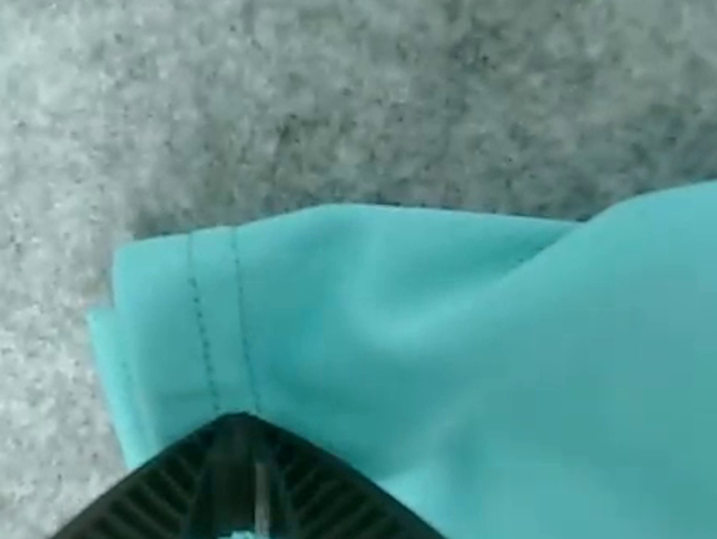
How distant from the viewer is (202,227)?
0.12 m

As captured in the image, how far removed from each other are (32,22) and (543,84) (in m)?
0.08

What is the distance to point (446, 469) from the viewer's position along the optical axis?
11.9cm

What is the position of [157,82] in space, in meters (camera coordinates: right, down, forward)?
(-0.031, -0.029, 0.114)

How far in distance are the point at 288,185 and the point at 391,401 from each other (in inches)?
1.47

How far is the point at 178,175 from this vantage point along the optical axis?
0.12 metres

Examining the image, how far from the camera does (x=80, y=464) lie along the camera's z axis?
0.402 ft

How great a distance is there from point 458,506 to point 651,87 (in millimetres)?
70

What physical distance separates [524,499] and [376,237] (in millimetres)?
48

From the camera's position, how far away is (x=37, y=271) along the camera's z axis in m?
0.12

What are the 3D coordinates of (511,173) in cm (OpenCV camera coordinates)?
(2.3, -1.5, 11.9)

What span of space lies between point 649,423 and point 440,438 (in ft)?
0.10

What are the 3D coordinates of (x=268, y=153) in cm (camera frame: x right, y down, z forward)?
(-1.4, -1.8, 11.7)

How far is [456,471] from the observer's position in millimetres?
119

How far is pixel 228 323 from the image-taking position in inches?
4.49

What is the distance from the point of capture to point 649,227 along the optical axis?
0.368 feet

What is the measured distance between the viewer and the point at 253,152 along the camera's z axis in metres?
0.12
